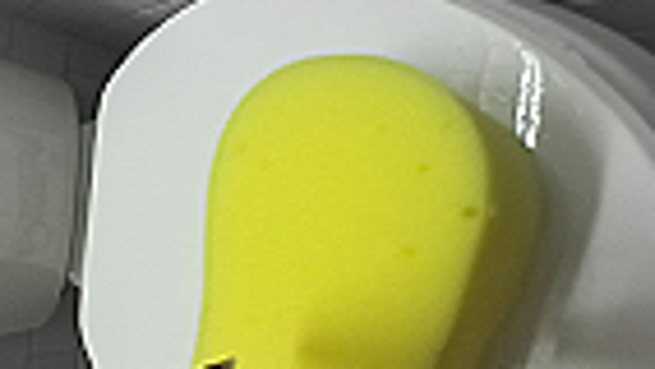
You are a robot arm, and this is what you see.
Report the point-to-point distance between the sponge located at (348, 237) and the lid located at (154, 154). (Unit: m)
0.261 m

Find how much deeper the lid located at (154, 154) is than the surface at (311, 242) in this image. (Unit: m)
0.199 m

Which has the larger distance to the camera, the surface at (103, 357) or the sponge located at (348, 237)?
the surface at (103, 357)

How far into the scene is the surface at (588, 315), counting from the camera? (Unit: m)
0.131 m

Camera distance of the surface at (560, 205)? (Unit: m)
0.139 m

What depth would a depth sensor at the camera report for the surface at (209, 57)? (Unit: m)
0.286 m

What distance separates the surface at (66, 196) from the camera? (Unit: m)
0.493 m

